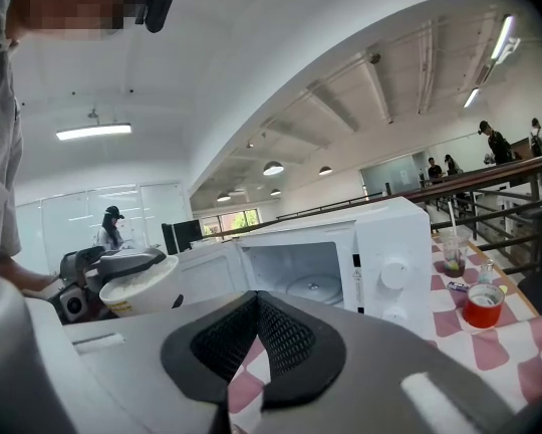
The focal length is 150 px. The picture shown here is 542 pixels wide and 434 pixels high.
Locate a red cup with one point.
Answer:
(485, 304)

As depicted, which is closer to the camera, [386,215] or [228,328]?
[228,328]

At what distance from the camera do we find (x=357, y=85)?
8.060ft

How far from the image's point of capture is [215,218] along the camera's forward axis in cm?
471.4

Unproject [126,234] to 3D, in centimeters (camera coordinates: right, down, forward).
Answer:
(-278.1, 36.3, 223.0)

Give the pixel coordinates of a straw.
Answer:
[452,215]

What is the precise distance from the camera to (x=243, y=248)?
17.41 inches

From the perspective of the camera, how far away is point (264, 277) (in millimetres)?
503

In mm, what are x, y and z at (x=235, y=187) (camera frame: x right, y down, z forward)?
(-1228, -1026, 5097)

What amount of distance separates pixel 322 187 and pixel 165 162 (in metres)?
4.797

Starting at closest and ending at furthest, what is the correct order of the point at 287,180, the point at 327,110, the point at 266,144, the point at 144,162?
the point at 144,162 → the point at 327,110 → the point at 266,144 → the point at 287,180

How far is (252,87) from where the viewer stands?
134.6 cm

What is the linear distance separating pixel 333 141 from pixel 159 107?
500.3 cm

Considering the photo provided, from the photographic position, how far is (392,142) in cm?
354.8

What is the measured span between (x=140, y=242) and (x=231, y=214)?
2.878 meters

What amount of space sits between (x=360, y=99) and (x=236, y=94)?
326.8 centimetres

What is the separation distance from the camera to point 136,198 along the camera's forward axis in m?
2.453

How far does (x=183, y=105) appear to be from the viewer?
2.202m

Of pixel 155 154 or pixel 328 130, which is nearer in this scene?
pixel 155 154
